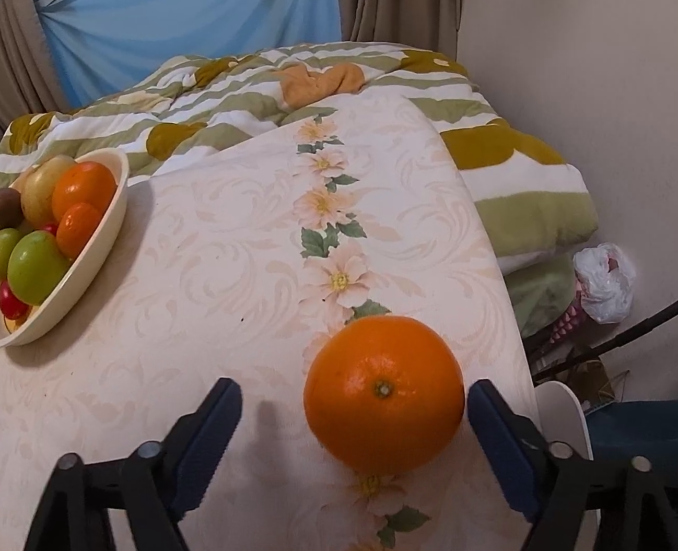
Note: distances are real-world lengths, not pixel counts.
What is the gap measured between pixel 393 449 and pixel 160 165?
67.8cm

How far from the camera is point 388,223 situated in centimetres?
18.5

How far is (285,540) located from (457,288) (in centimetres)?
14.2

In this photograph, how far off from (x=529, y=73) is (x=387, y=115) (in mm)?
700

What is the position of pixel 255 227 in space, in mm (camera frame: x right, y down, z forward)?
(-52, -30, 192)

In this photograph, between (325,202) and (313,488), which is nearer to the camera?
(313,488)

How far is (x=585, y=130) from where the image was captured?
0.479m

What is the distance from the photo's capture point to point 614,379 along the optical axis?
0.473 meters

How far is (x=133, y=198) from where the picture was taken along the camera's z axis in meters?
0.225

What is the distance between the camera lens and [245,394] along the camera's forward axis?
13.6cm

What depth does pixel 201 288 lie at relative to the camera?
6.69 inches

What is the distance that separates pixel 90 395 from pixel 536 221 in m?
0.462

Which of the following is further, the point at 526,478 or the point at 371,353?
the point at 371,353

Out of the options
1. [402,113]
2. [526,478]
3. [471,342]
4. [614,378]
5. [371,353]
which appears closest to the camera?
[526,478]

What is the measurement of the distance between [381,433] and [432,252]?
0.104 meters

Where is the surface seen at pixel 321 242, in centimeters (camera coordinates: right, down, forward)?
(-1.0, -1.9, 18.2)

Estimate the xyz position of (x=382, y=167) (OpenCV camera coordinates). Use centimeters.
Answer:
(2.9, -7.5, 21.3)

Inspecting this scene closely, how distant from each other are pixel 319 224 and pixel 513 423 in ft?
0.491

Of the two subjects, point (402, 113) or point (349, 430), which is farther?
point (402, 113)

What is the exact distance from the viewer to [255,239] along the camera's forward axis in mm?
187

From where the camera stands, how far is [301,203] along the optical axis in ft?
0.658

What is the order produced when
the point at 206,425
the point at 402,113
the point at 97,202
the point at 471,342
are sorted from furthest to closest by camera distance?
the point at 402,113, the point at 97,202, the point at 471,342, the point at 206,425

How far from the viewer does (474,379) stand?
0.124 meters
